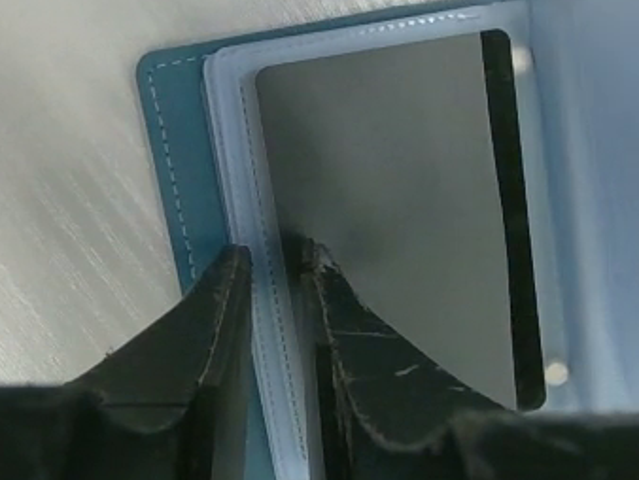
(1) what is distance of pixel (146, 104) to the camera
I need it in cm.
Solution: 14.3 cm
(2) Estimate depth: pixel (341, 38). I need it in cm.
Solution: 14.5 cm
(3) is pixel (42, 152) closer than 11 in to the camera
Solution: yes
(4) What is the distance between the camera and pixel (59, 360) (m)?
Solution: 0.153 m
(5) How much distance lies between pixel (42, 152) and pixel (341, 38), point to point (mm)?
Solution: 64 mm
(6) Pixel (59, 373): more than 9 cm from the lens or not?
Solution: yes
